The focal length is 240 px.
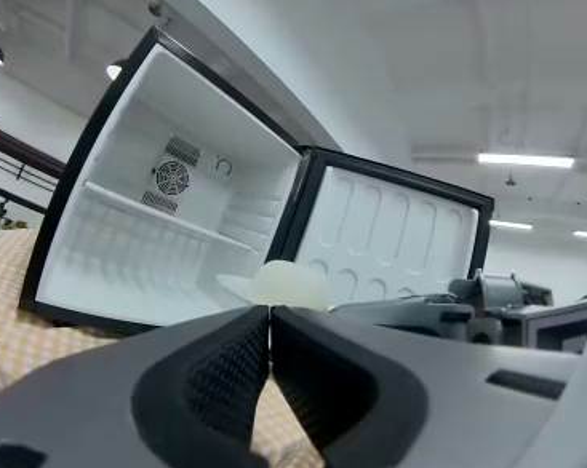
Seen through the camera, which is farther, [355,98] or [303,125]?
[355,98]

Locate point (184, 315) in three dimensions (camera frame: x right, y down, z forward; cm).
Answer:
(-20.5, 16.4, 43.8)

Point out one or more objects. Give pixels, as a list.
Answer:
- plate (258, 288)

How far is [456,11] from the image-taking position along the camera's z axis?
1.586 metres

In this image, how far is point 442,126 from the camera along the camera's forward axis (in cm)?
332.8

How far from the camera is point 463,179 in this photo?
4379 millimetres

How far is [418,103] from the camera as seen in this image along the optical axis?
3.014 m

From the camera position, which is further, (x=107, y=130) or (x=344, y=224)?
(x=344, y=224)

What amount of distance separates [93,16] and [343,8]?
2954 mm

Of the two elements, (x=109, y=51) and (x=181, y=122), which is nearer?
(x=181, y=122)

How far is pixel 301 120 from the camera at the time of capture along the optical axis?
1.997m

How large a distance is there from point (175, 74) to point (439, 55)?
3.211 meters

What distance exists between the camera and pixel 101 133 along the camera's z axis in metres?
0.241

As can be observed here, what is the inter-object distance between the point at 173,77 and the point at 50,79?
155.48 inches

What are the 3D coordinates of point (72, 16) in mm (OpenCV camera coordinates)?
(-2657, -2567, 1451)

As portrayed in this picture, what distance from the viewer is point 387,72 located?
2.646m

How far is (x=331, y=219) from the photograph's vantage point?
49.3 centimetres

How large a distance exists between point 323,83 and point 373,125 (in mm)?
1187
